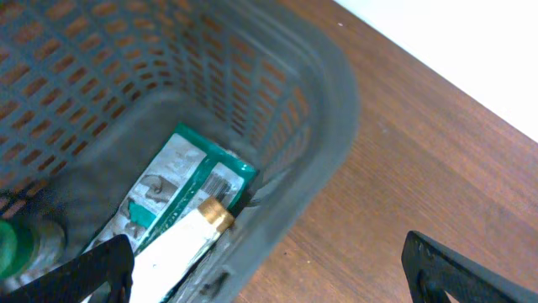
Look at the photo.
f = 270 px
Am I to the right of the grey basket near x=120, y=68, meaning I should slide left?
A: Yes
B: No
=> A: Yes
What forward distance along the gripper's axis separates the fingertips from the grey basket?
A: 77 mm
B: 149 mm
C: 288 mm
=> C: 288 mm
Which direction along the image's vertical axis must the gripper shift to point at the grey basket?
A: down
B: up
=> B: up
